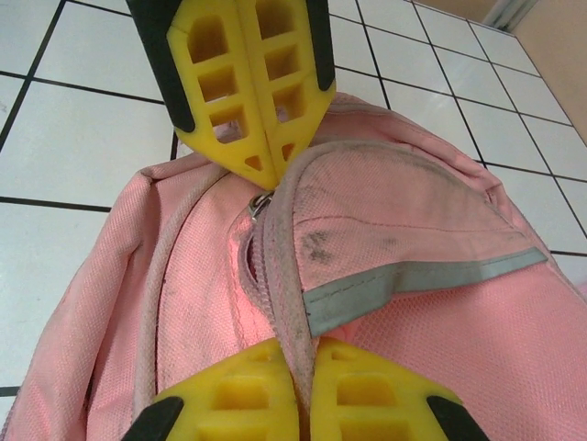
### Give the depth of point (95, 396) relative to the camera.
I'd say 111 mm.

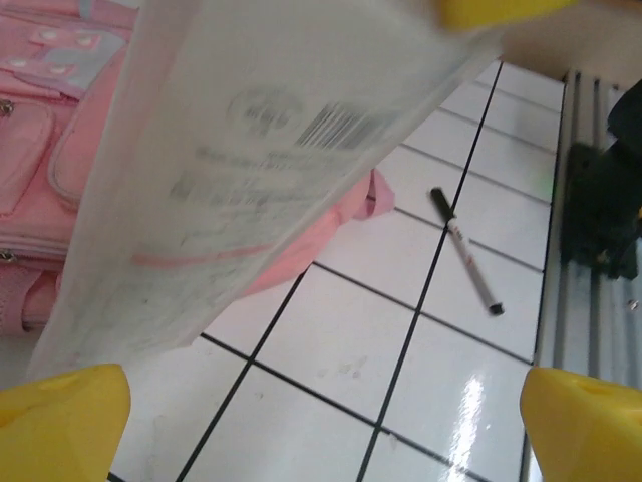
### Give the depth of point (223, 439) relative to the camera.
I'd say 253 mm.

